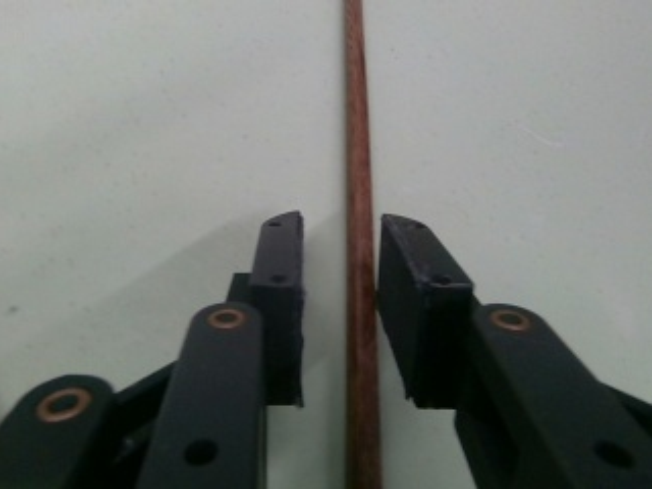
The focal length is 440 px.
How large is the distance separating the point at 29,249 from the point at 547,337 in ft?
0.354

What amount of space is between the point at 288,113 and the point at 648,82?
0.145 metres

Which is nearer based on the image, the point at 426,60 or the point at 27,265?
the point at 27,265

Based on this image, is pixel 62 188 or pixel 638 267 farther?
pixel 638 267

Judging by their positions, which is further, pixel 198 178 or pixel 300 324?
pixel 198 178

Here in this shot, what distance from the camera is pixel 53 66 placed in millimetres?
116

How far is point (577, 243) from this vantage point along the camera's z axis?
0.463 feet

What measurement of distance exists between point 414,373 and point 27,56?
0.419 feet

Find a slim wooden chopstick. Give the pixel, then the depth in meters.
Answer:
(359,153), 0.130 meters

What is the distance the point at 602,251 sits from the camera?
0.143 meters

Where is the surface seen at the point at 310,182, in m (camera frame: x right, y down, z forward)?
(-0.004, -0.017, 0.124)

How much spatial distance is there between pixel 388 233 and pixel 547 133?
3.71 inches

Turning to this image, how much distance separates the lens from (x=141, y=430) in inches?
2.48

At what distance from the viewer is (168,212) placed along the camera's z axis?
110 millimetres

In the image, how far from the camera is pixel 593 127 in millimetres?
161

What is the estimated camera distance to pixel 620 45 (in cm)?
18.1

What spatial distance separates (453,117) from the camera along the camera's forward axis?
0.147 m

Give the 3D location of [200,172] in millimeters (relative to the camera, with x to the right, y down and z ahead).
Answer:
(-34, -19, 117)
